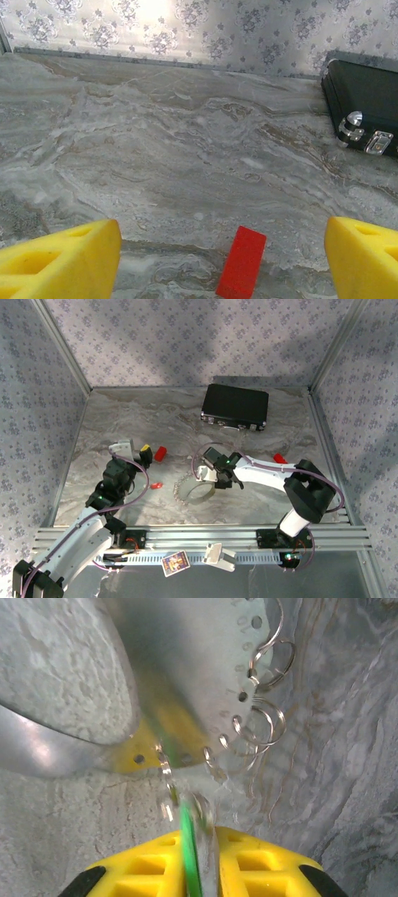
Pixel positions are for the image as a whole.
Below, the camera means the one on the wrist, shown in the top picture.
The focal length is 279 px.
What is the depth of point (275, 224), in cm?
32.1
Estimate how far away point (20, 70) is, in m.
0.482
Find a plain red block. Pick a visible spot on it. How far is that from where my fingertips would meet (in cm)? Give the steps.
Where the fingertips would meet: pixel (221, 234), depth ≈ 9.3 cm
Plain red block: pixel (241, 262), depth ≈ 25.2 cm
Ahead = object depth - fingertip depth = 25.2 - 9.3 = 15.9 cm
Right of the fingertips ≈ 2.0 cm
Down from the fingertips ≈ 8.6 cm
Total distance = sqrt(ahead^2 + right^2 + down^2) = sqrt(15.9^2 + 2.0^2 + 8.6^2) = 18.2 cm
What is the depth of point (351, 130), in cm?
40.6
